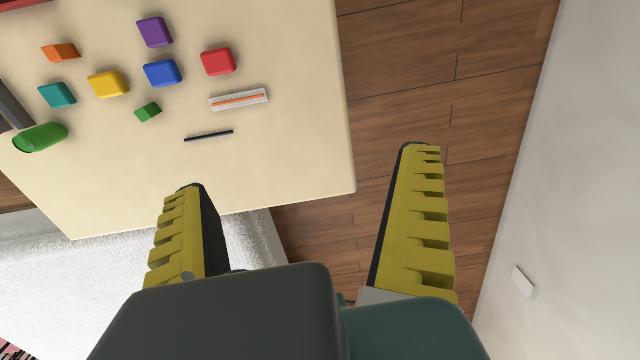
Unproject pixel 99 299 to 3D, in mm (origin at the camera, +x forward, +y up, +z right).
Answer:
(1210, -582, -1075)

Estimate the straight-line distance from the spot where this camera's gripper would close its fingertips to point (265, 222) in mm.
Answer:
1158

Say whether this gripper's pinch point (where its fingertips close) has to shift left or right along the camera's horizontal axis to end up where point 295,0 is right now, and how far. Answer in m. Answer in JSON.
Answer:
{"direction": "left", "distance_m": 0.037}

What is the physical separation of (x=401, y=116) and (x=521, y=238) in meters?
1.191

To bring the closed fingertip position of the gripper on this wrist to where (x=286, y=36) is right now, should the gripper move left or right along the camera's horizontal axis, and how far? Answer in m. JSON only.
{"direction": "left", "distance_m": 0.058}

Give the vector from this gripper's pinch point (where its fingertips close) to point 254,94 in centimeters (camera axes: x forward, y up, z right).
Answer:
(40.5, 19.1, -13.5)

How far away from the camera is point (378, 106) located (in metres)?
1.366

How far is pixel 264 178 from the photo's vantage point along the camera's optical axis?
674 millimetres

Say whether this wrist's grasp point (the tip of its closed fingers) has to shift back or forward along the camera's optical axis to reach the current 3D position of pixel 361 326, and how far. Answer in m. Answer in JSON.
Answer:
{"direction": "back", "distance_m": 0.095}

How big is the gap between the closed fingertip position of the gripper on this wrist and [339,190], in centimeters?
56.7

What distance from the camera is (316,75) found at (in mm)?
541

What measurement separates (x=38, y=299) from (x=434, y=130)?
2.214 meters

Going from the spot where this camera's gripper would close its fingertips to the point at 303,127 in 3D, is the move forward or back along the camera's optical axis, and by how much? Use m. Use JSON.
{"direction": "forward", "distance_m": 0.460}

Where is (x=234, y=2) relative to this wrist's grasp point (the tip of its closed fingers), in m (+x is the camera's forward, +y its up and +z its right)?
(0.325, 0.336, -0.152)

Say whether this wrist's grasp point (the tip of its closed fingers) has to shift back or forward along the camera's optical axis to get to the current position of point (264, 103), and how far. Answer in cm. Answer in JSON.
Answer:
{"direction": "forward", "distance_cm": 42.6}

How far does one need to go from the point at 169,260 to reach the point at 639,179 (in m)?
1.557

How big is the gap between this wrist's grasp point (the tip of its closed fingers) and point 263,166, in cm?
53.2

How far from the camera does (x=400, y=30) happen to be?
1178 millimetres

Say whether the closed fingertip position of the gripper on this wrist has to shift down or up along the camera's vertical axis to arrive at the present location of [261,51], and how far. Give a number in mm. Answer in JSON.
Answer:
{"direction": "up", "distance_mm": 267}

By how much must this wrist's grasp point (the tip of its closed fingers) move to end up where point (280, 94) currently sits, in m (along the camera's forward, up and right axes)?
(0.417, 0.195, -0.080)
